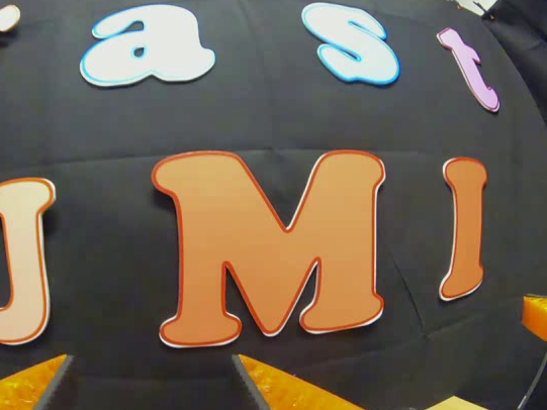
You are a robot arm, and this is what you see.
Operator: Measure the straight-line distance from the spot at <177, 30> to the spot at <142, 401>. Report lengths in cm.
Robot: ~75.9 centimeters
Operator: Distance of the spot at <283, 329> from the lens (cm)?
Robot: ~47.1 centimeters
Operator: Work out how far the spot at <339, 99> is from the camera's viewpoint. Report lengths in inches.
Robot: ~21.7 inches
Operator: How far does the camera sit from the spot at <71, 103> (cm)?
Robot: ~43.6 centimeters
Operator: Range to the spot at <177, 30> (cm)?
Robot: ~51.0 centimeters
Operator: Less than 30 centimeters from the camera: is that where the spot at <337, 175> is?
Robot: no
